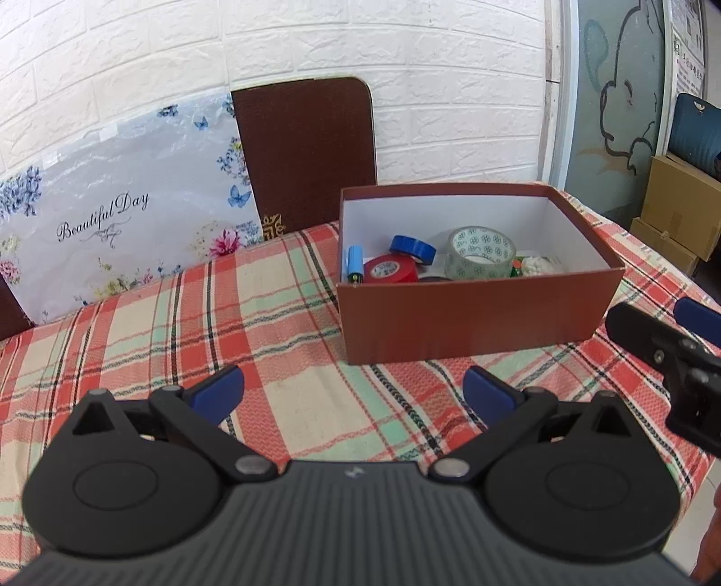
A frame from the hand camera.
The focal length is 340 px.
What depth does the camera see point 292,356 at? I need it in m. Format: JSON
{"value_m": 0.327}
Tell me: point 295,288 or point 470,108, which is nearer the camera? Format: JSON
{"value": "point 295,288"}
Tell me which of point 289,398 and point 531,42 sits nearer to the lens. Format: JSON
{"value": "point 289,398"}
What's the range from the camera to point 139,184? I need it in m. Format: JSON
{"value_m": 0.384}
